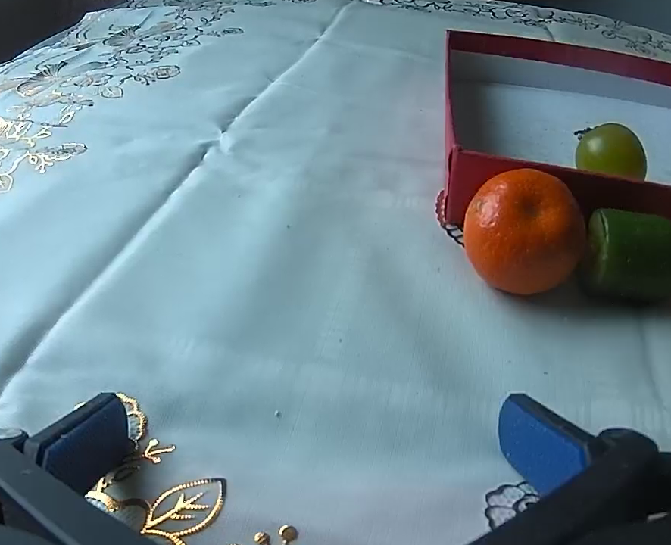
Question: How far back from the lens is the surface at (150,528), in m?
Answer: about 0.12 m

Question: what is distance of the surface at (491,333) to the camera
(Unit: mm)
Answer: about 182 mm

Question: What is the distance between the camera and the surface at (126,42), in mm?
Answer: about 453 mm

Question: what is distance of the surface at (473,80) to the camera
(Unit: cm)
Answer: about 36 cm

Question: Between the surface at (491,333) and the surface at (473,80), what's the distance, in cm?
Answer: about 23 cm

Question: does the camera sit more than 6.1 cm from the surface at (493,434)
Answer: yes

